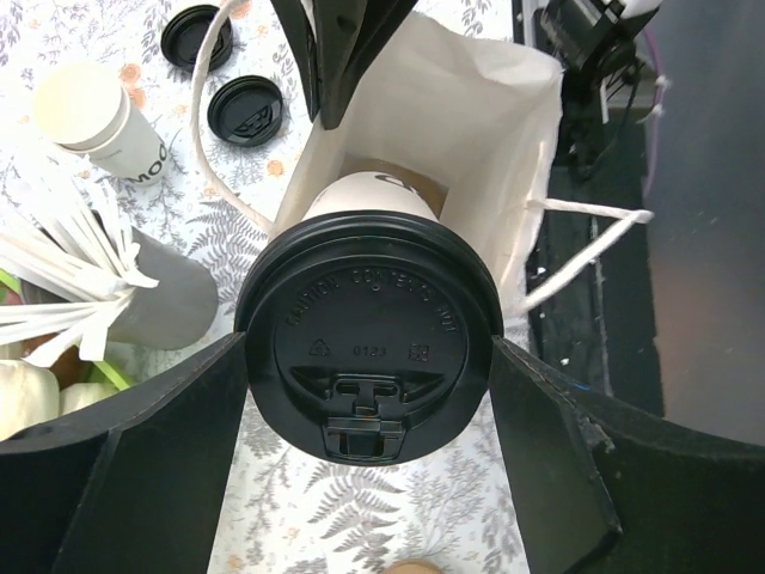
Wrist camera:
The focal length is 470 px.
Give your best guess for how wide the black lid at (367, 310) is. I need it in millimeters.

74

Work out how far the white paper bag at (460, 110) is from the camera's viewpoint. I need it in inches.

12.3

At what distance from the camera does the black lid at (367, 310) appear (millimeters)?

140

